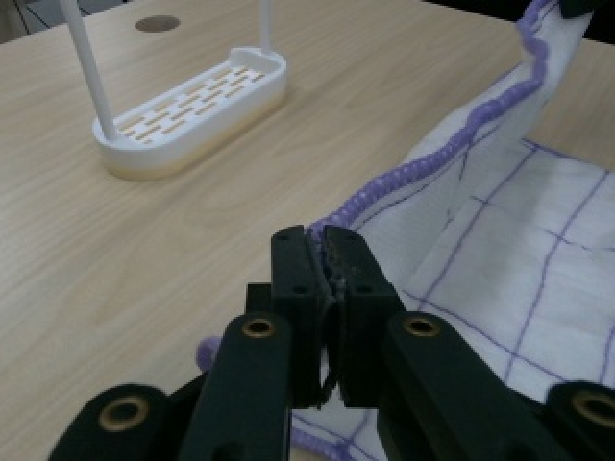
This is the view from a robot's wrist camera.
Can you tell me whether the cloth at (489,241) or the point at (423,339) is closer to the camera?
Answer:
The point at (423,339)
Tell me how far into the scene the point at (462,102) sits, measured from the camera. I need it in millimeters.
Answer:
353 mm
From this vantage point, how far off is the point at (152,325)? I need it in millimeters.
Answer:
194 mm
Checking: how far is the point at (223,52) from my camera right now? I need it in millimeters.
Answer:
402 mm
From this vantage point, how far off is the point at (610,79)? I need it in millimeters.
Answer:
389 mm
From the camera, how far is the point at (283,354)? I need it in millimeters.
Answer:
64 mm
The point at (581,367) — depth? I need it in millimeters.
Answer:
193 mm
